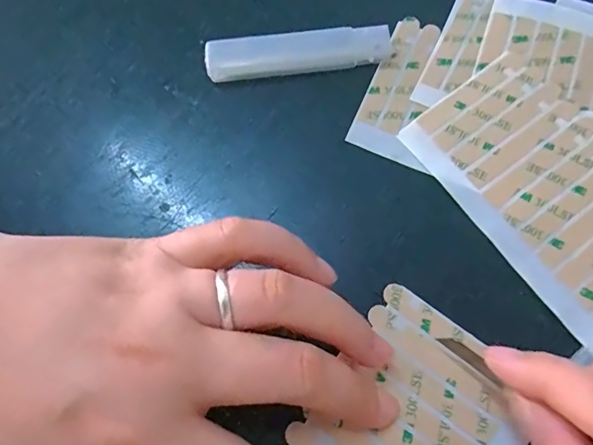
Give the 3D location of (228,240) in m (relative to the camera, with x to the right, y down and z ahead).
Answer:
(-0.022, 0.006, 0.152)

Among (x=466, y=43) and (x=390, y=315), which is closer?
(x=390, y=315)

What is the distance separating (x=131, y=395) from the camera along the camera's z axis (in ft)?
0.424

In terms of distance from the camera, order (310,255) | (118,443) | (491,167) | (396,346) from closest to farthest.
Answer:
(118,443) < (310,255) < (396,346) < (491,167)

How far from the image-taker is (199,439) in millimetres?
135

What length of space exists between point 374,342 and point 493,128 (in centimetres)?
11.2

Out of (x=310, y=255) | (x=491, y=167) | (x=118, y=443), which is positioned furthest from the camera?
(x=491, y=167)

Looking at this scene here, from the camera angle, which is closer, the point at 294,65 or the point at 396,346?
the point at 396,346

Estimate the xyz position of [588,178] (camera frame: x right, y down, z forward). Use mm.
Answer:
(124, -19, 203)

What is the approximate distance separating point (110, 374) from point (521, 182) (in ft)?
0.571

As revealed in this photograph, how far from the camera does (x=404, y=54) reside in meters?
0.223

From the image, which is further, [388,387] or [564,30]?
[564,30]

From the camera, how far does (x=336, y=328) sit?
15.4 centimetres

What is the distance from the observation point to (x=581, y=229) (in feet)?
0.649

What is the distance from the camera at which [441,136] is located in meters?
0.210

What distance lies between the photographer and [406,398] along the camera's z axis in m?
0.181

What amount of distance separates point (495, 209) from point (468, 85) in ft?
0.194

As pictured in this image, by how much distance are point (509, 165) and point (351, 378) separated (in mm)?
117

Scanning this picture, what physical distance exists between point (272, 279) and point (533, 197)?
12.5 cm

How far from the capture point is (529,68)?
217 mm

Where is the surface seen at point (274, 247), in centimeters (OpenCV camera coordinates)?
(-0.7, 0.8, 15.9)

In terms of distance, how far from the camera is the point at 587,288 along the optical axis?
193 mm

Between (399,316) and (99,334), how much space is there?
0.364 feet
